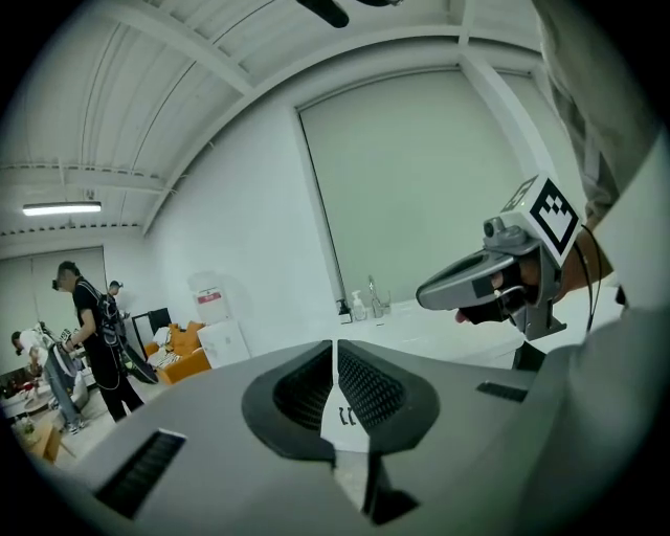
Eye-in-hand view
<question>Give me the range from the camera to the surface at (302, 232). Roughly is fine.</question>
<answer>It's roughly 101 centimeters from the lens.</answer>
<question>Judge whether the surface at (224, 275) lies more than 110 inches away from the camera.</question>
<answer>No.</answer>
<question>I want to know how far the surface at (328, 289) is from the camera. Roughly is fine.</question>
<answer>About 99 centimeters.</answer>
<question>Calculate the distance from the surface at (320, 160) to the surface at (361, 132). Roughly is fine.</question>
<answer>Somewhere around 38 centimeters.</answer>
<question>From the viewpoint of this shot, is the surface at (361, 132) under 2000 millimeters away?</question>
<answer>Yes.</answer>
